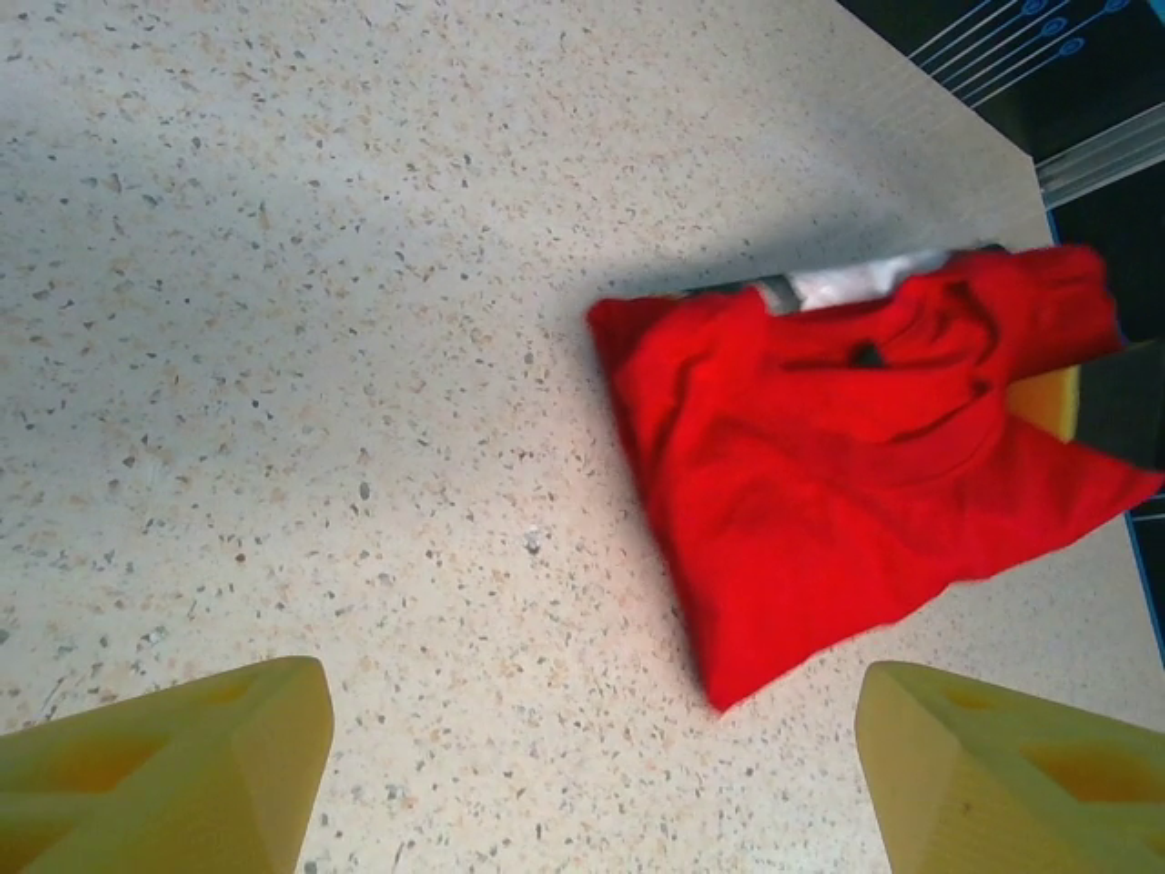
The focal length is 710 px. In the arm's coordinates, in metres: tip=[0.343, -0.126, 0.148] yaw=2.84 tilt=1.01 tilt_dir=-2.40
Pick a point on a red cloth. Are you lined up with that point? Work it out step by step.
Red cloth: at (820, 490)
Spot straight below the gripper: (289, 690)
Gap right in the picture: about 0.190 m
Gap up in the picture: about 0.080 m
Picture right, in the arm's axes = (cos(yaw), sin(yaw)) = (cos(2.84), sin(2.84)) = (-0.955, 0.297)
Picture up, in the arm's axes = (-sin(yaw), cos(yaw)) = (-0.297, -0.955)
Move = gap right * picture right + gap up * picture up = 0.190 * (-0.955, 0.297) + 0.080 * (-0.297, -0.955) = (-0.205, -0.020) m
Goal = tip + move = (0.343, -0.126) + (-0.205, -0.020) = (0.138, -0.146) m
Distance to move = sqrt((-0.205)^2 + (-0.020)^2) = 0.206 m
Lined up (within 0.02 m)? 0.206 >= 0.02, so no
